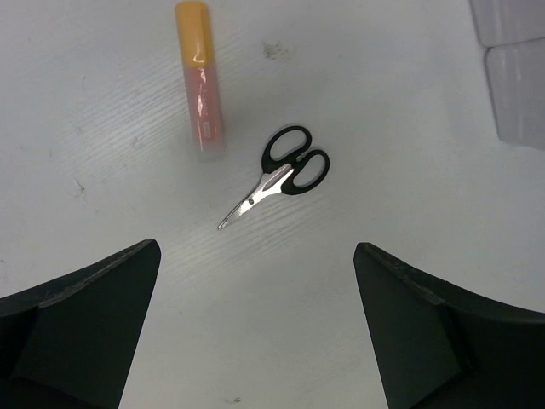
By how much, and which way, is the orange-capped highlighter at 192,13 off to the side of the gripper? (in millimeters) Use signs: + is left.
+52
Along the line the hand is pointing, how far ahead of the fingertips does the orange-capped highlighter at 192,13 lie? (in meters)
0.182
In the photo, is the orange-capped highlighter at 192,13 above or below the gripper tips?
above
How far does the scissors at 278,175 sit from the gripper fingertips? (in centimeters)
15.4
